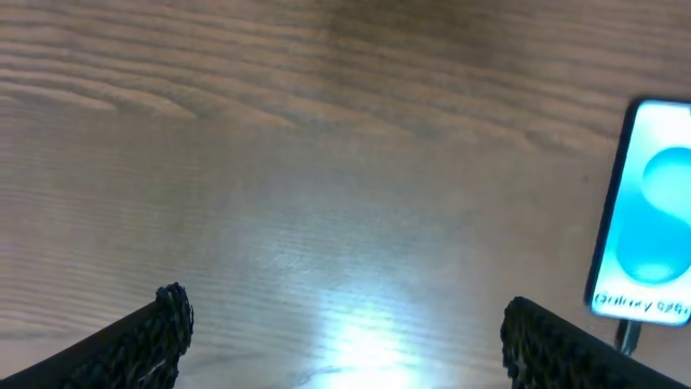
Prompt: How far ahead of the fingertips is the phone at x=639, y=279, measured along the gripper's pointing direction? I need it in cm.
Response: 13.3 cm

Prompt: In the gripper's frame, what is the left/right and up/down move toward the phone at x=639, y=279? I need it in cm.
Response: 21.6 cm right, then 9.7 cm down

